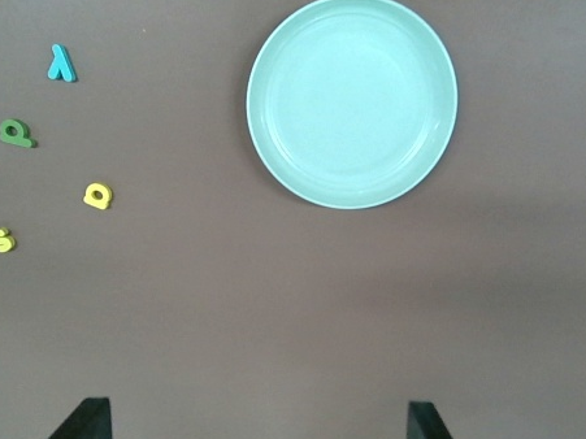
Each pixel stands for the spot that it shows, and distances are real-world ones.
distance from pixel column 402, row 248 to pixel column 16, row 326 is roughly 0.448 metres
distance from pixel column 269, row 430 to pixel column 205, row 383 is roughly 0.100 metres
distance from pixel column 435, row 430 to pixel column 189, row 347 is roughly 0.490 metres
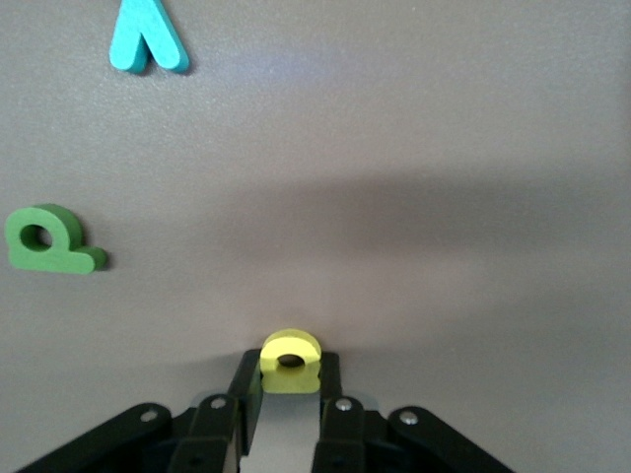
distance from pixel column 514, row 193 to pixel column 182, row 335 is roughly 0.140 metres
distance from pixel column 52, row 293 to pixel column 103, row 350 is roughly 0.030 metres
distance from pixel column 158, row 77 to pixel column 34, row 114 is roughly 0.048 metres
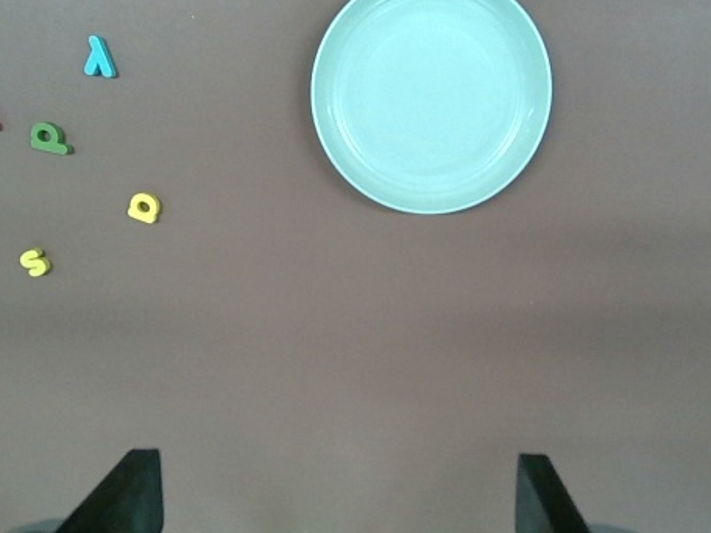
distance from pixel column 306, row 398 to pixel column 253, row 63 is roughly 0.324 metres
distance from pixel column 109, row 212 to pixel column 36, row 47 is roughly 0.152 metres
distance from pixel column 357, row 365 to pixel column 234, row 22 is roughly 0.334 metres
